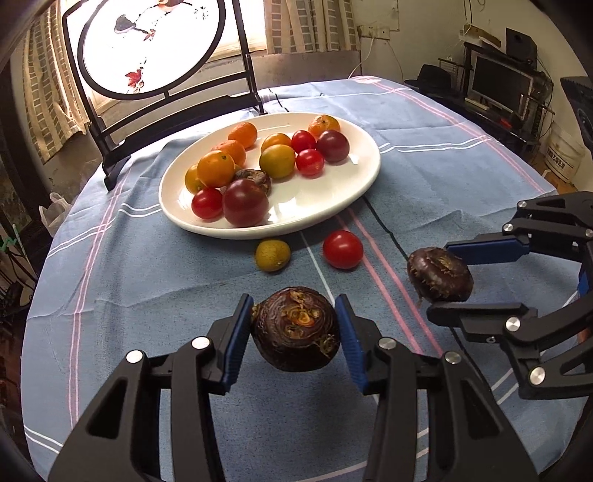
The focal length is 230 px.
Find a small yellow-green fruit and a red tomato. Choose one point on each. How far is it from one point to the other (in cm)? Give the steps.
Small yellow-green fruit: pixel (272, 255), depth ≈ 16.3 cm
Red tomato: pixel (342, 248), depth ≈ 15.8 cm
Gap in the image plane ≈ 5.0 cm
Depth gap = 16.3 − 15.8 = 0.5 cm
Distance = √(gap in the image plane² + depth gap²) = √(5.0² + 0.5²) = 5.0 cm
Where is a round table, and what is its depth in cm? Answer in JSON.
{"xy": [463, 156], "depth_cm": 26.1}
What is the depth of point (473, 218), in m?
0.17
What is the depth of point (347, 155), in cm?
24.5
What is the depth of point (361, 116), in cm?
36.8
